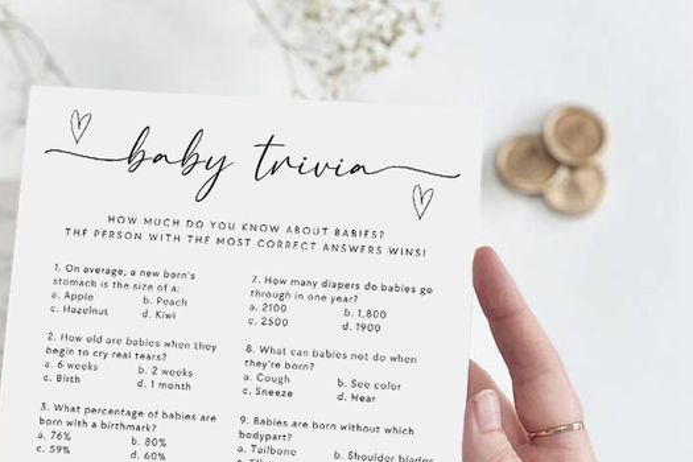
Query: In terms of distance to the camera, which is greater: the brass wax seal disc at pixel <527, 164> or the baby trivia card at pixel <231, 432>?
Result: The brass wax seal disc
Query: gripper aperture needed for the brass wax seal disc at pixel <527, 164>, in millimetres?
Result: Approx. 24 millimetres
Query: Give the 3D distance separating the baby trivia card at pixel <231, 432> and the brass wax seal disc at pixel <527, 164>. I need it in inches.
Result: Approx. 7.5 inches
